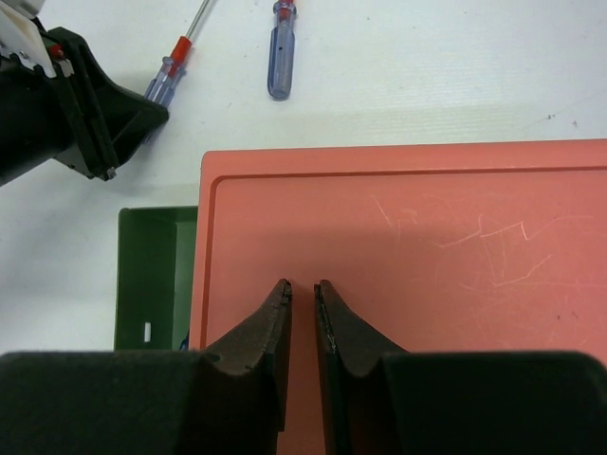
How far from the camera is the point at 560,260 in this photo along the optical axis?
0.13 meters

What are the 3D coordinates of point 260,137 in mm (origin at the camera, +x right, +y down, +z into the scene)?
(-41, -79, 318)

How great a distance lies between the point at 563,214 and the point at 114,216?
0.34 metres

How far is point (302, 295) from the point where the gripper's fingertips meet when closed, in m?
0.003

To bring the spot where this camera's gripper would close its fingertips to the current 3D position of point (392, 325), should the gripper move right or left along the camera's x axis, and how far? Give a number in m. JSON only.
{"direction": "right", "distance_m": 0.034}

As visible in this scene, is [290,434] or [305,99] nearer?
[290,434]

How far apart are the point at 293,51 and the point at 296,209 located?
0.22 meters

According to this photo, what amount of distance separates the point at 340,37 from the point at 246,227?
23.1cm

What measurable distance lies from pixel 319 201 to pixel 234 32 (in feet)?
0.85

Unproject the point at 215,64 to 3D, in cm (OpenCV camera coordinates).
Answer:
(-8.4, -15.0, 33.6)

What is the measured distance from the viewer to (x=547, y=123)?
10.71 inches

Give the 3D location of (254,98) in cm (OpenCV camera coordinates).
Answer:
(-4.7, -11.5, 32.4)

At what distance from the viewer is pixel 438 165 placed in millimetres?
143

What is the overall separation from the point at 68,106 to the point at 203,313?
17.1 cm

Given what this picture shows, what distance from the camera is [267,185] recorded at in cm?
15.9

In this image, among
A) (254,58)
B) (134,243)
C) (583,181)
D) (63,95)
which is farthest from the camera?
(254,58)

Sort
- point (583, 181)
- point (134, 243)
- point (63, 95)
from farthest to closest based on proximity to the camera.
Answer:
1. point (134, 243)
2. point (63, 95)
3. point (583, 181)

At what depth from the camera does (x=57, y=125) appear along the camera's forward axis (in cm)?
23.7

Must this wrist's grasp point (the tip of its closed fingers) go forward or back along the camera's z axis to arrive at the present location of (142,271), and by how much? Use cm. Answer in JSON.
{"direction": "forward", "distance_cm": 12.8}

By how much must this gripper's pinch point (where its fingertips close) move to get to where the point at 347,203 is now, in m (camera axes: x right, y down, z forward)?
(0.018, -0.034, 0.003)

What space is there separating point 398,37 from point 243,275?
0.25m

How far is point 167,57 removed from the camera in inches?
12.99

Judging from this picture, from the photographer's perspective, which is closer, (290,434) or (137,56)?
(290,434)

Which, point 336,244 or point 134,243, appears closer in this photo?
point 336,244

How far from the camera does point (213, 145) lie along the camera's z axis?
1.071ft

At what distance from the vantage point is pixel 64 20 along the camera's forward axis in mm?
380

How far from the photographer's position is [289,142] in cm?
31.2
